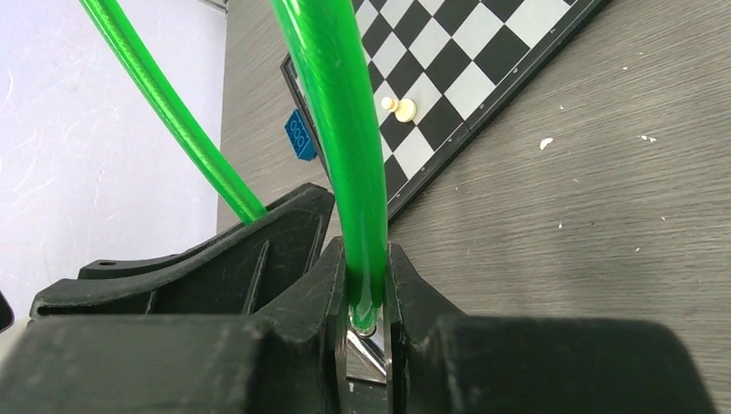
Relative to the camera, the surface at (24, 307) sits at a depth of 584 millimetres.
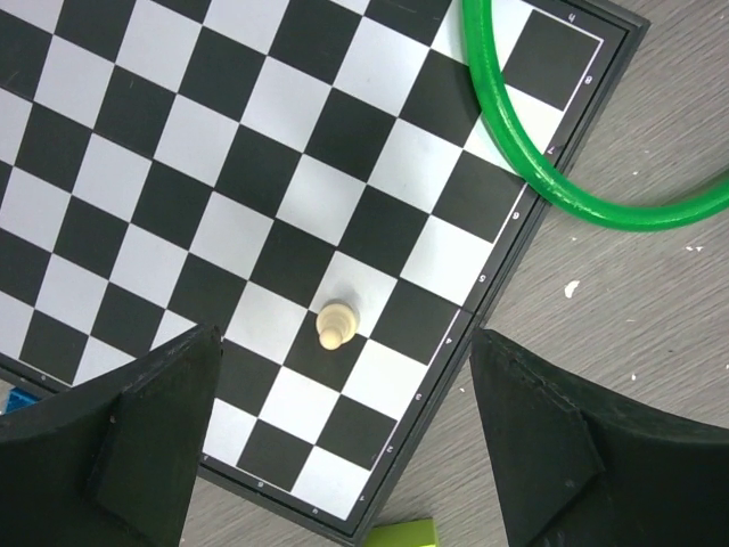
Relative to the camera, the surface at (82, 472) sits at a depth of 72 millimetres.
